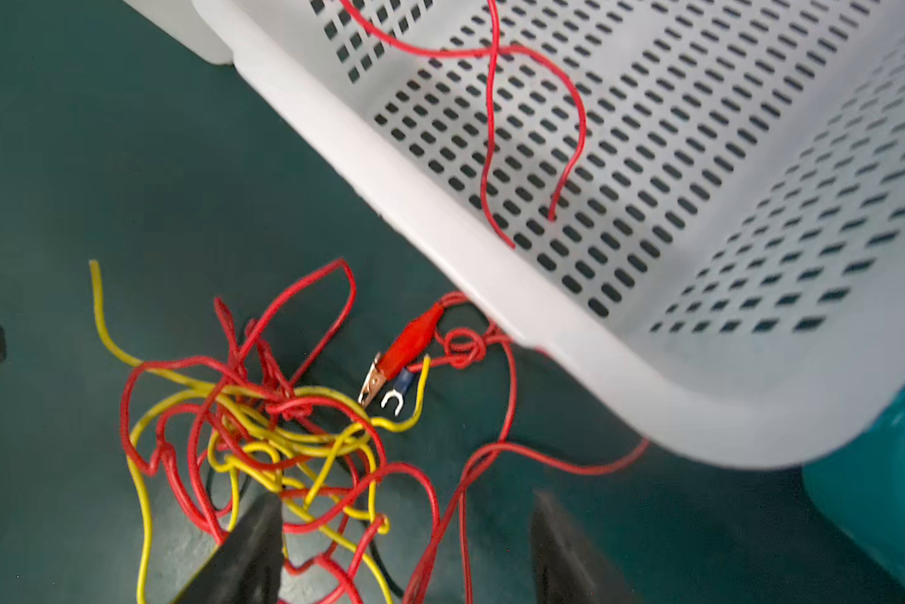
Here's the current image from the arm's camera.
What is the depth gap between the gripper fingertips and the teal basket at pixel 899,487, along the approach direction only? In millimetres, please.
28 millimetres

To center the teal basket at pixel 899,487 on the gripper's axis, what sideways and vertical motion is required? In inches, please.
Right: 6.3 inches; down: 1.2 inches

